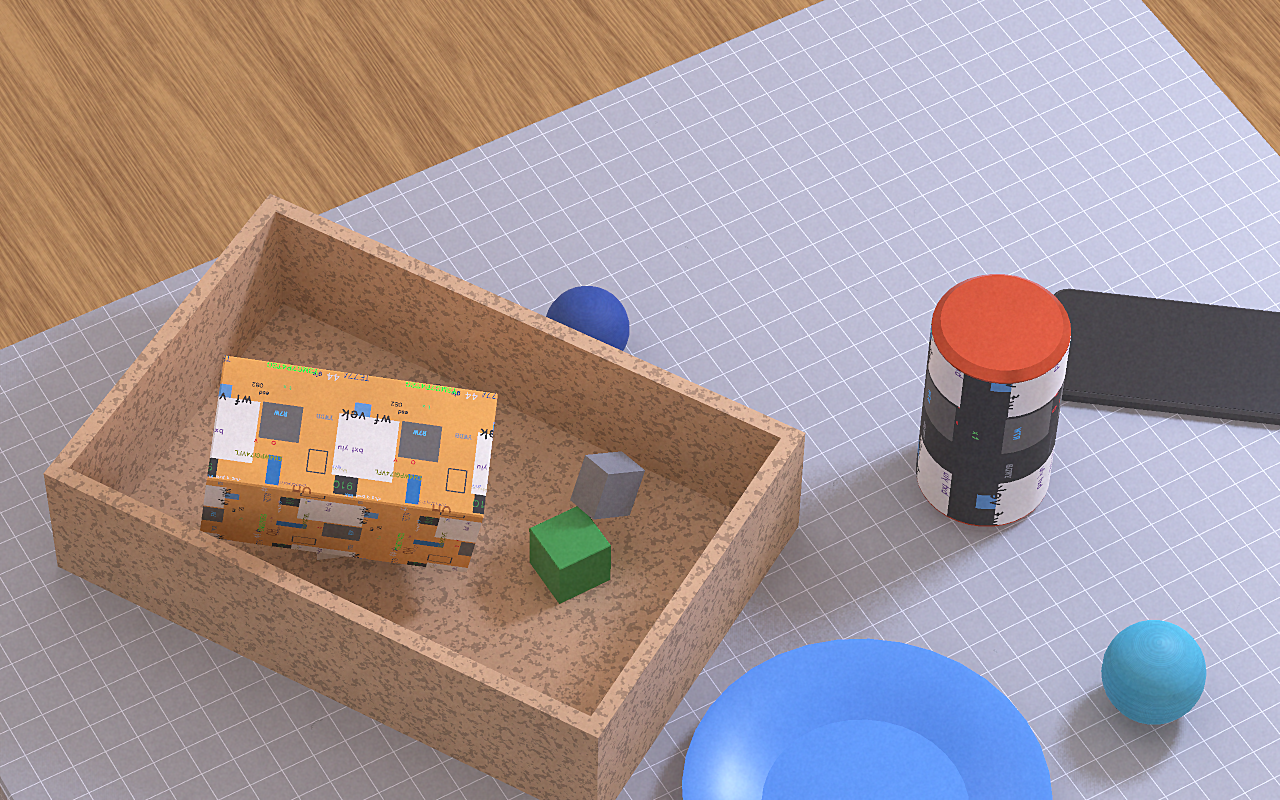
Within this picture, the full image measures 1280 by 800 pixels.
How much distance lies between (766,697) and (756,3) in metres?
1.255

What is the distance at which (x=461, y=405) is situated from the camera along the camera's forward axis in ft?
6.696

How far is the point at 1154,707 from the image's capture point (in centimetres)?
204.5

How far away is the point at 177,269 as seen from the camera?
307.7cm

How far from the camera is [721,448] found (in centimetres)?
211.4

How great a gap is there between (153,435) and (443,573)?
15.9 centimetres

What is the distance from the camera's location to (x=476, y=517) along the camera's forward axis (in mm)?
2024

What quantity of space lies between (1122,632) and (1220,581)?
8.9cm

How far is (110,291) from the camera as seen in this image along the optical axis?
306.4 cm

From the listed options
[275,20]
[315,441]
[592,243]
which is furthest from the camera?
[275,20]

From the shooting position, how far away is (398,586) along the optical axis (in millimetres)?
2114

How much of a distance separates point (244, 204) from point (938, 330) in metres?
1.136

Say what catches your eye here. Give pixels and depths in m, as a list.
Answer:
- ball (1153,672): 2.040 m
- box (348,464): 2.023 m

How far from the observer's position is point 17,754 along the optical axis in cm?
205.5

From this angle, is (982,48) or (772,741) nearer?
(772,741)

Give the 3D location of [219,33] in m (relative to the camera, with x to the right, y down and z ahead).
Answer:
(-0.309, -0.269, 3.216)

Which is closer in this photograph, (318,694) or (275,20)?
(318,694)

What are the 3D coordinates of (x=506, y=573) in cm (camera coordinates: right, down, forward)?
(-6.5, 8.4, 212.0)
